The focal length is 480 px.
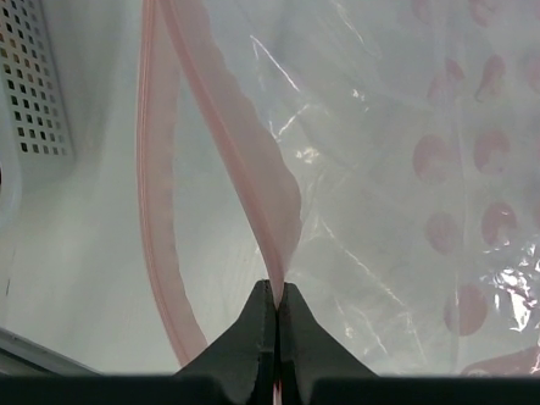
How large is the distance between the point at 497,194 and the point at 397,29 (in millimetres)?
125

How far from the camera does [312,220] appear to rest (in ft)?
1.13

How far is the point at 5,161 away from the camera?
0.969ft

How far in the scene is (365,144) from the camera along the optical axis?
0.33 metres

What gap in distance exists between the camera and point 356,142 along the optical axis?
0.33m

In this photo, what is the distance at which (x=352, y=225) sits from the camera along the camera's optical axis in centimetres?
33.5

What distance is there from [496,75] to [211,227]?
0.22 meters

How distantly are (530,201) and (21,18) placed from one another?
0.38m

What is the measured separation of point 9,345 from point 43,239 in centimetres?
11.6

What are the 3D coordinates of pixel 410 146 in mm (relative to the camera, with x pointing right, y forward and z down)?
(94, 320, -37)

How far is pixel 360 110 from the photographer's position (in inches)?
12.88

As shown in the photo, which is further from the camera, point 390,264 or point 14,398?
point 390,264

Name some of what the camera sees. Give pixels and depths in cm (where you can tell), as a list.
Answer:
- bag (497, 116): 30.1 cm
- pink zipper (217, 116)

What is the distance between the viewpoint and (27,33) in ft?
1.18

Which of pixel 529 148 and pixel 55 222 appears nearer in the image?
pixel 529 148

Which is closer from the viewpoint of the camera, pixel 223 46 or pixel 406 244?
pixel 406 244

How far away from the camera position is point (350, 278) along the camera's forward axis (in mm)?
338

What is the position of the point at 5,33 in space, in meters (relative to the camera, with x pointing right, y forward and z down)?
(-0.177, 0.329, -0.113)
